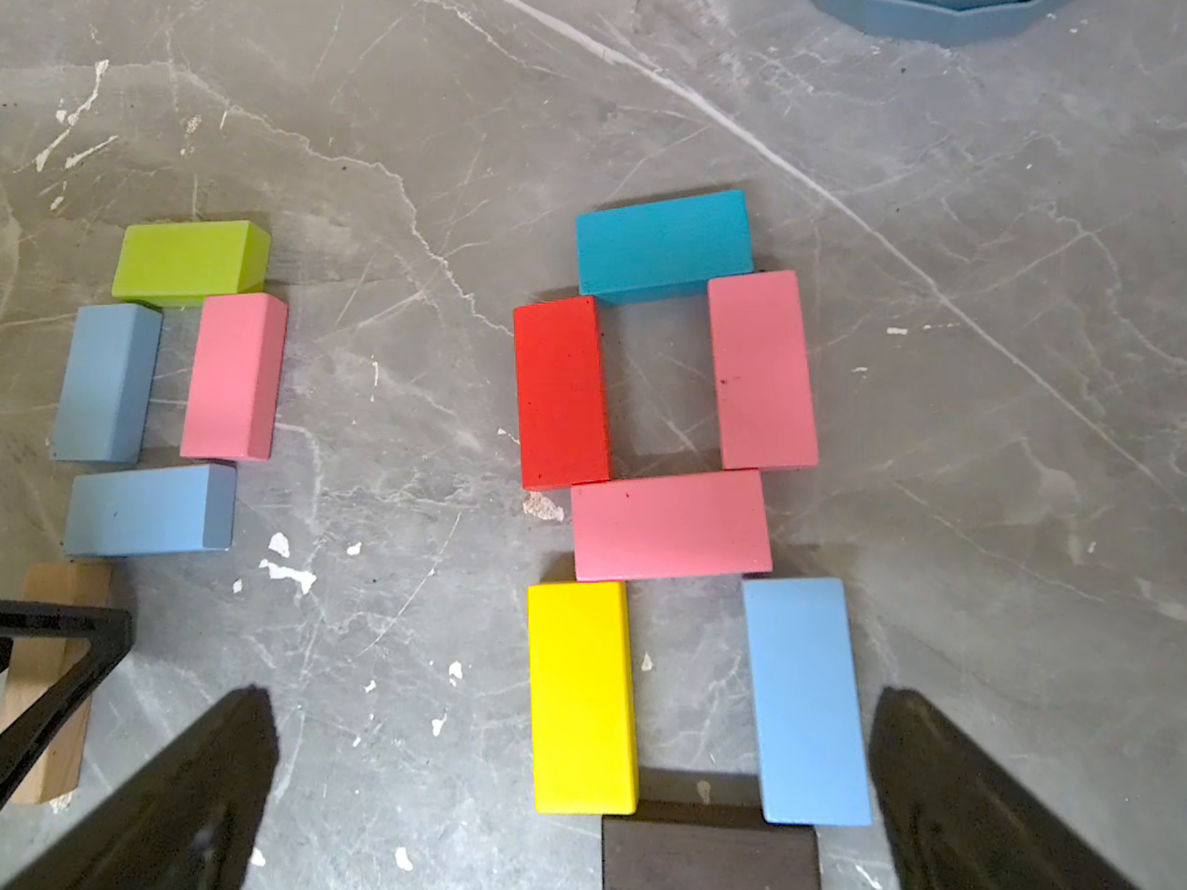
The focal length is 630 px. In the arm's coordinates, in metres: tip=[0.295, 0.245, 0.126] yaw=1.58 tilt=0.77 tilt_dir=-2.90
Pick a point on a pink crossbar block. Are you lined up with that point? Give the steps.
Pink crossbar block: at (687, 543)
Where the gripper would land, going straight down: (638, 636)
Error right in the picture ≈ 0.017 m
Error up in the picture ≈ 0.027 m
Picture right, in the arm's axes = (cos(yaw), sin(yaw)) = (cos(1.58), sin(1.58)) = (-0.009, 1.000)
Picture up, in the arm's axes = (-sin(yaw), cos(yaw)) = (-1.000, -0.009)
Move = error right × picture right + error up × picture up = 0.017 × (-0.009, 1.000) + 0.027 × (-1.000, -0.009) = (-0.027, 0.017) m
Goal = tip + move = (0.295, 0.245) + (-0.027, 0.017) = (0.268, 0.262) m
Length of the move = √((-0.027)² + 0.017²) = 0.032 m
Lined up (within 0.02 m)? 0.032 ≥ 0.02, so no
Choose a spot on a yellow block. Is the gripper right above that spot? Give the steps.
Yellow block: at (583, 731)
Where the gripper would land, going straight down: (638, 636)
Error right in the picture ≈ -0.015 m
Error up in the picture ≈ -0.024 m
Picture right, in the arm's axes = (cos(yaw), sin(yaw)) = (cos(1.58), sin(1.58)) = (-0.009, 1.000)
Picture up, in the arm's axes = (-sin(yaw), cos(yaw)) = (-1.000, -0.009)
Move = error right × picture right + error up × picture up = -0.015 × (-0.009, 1.000) + (-0.024) × (-1.000, -0.009) = (0.024, -0.015) m
Goal = tip + move = (0.295, 0.245) + (0.024, -0.015) = (0.319, 0.230) m
Length of the move = √(0.024² + (-0.015)²) = 0.028 m
Lined up (within 0.02 m)? 0.028 ≥ 0.02, so no
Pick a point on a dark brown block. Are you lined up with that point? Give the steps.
Dark brown block: at (713, 870)
Where the gripper would land, going straight down: (638, 636)
Error right in the picture ≈ 0.020 m
Error up in the picture ≈ -0.054 m
Picture right, in the arm's axes = (cos(yaw), sin(yaw)) = (cos(1.58), sin(1.58)) = (-0.009, 1.000)
Picture up, in the arm's axes = (-sin(yaw), cos(yaw)) = (-1.000, -0.009)
Move = error right × picture right + error up × picture up = 0.020 × (-0.009, 1.000) + (-0.054) × (-1.000, -0.009) = (0.054, 0.020) m
Goal = tip + move = (0.295, 0.245) + (0.054, 0.020) = (0.349, 0.265) m
Length of the move = √(0.054² + 0.020²) = 0.058 m
Lined up (within 0.02 m)? 0.058 ≥ 0.02, so no
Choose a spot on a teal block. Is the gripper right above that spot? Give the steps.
Teal block: at (663, 246)
Where the gripper would land, going straight down: (638, 636)
Error right in the picture ≈ 0.013 m
Error up in the picture ≈ 0.119 m
Picture right, in the arm's axes = (cos(yaw), sin(yaw)) = (cos(1.58), sin(1.58)) = (-0.009, 1.000)
Picture up, in the arm's axes = (-sin(yaw), cos(yaw)) = (-1.000, -0.009)
Move = error right × picture right + error up × picture up = 0.013 × (-0.009, 1.000) + 0.119 × (-1.000, -0.009) = (-0.119, 0.012) m
Goal = tip + move = (0.295, 0.245) + (-0.119, 0.012) = (0.176, 0.257) m
Length of the move = √((-0.119)² + 0.012²) = 0.120 m
Lined up (within 0.02 m)? 0.120 ≥ 0.02, so no
